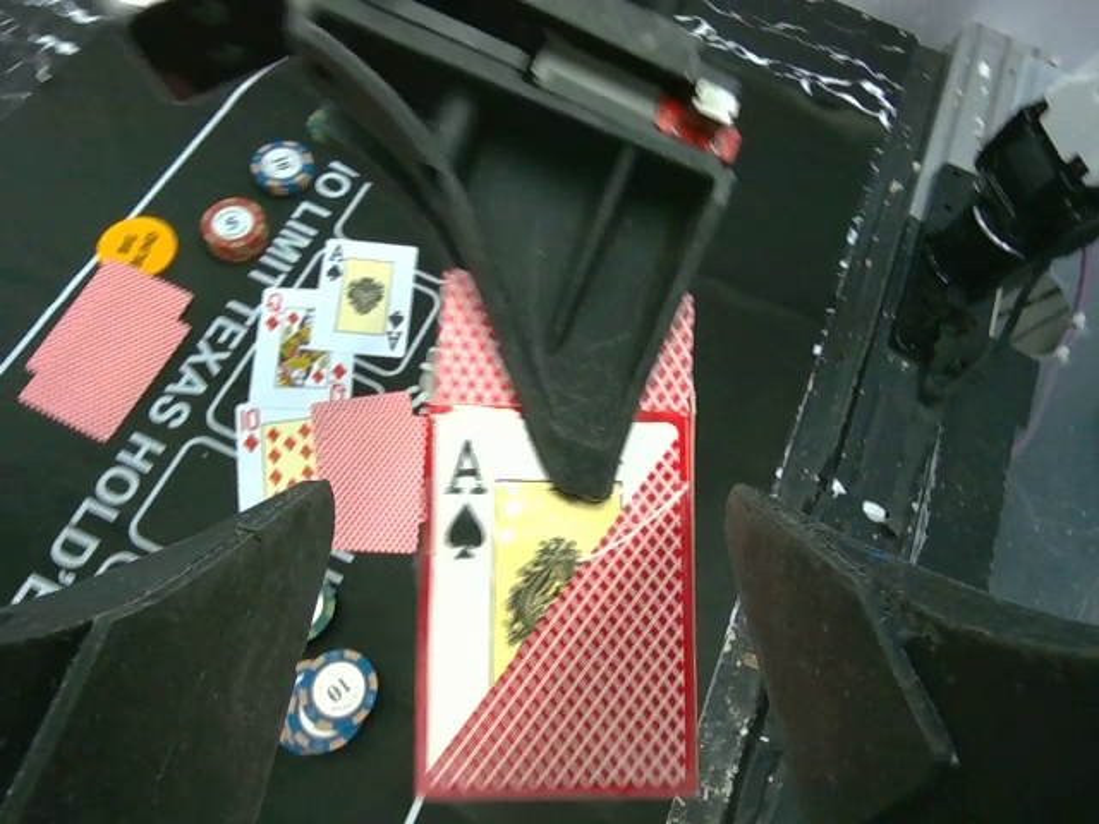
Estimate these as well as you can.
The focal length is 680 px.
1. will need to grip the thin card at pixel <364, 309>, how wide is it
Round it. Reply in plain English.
In reality, the thin card at pixel <364, 309> is 0.06 m wide.
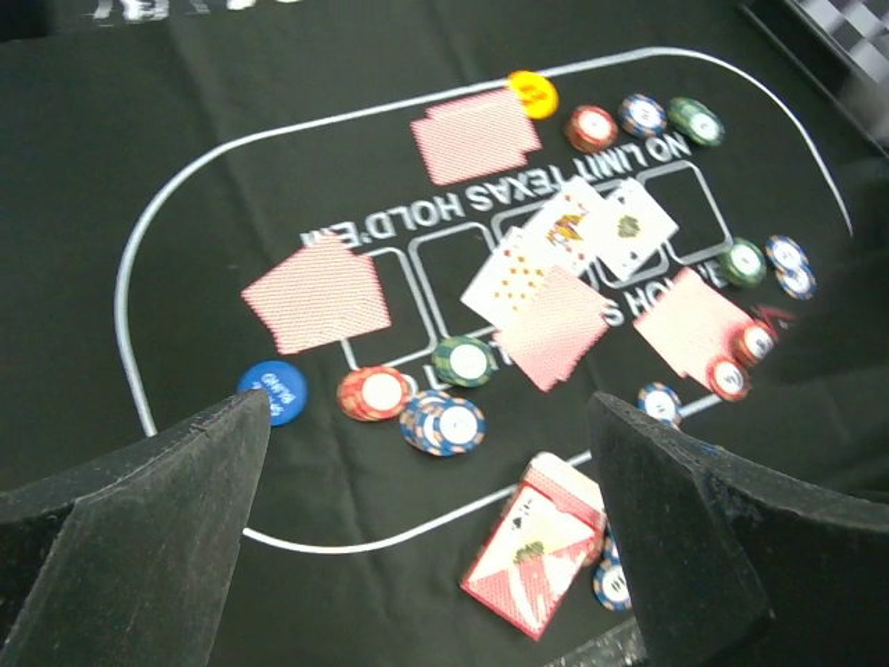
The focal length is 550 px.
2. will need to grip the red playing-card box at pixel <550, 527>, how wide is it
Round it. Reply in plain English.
In reality, the red playing-card box at pixel <550, 527> is 0.07 m wide.
